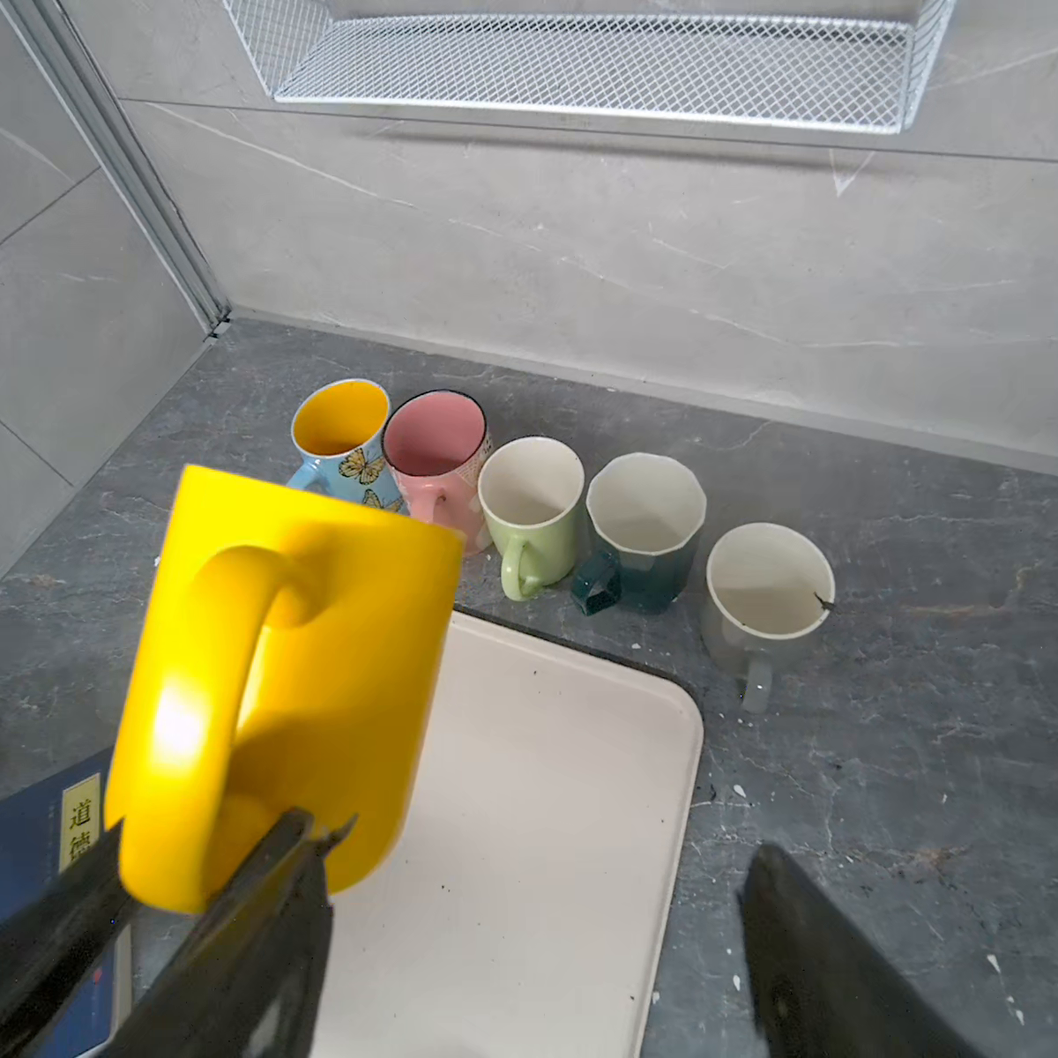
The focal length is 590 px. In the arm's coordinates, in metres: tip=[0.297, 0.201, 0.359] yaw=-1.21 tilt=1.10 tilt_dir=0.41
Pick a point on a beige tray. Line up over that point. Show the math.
Beige tray: pixel (554, 825)
Where the gripper would land: (596, 965)
Offset right in the image ≈ -0.027 m
Offset up in the image ≈ 0.076 m
Image right, in the arm's axes = (cos(yaw), sin(yaw)) = (cos(-1.21), sin(-1.21)) = (0.353, -0.936)
Image up, in the arm's axes = (-sin(yaw), cos(yaw)) = (0.936, 0.353)
Move = offset right × image right + offset up × image up = -0.027 × (0.353, -0.936) + 0.076 × (0.936, 0.353) = (0.062, 0.052) m
Goal = tip + move = (0.297, 0.201) + (0.062, 0.052) = (0.359, 0.253) m
Distance to move = √(0.062² + 0.052²) = 0.081 m
Lined up already (within 0.02 m)? 0.081 ≥ 0.02, so no
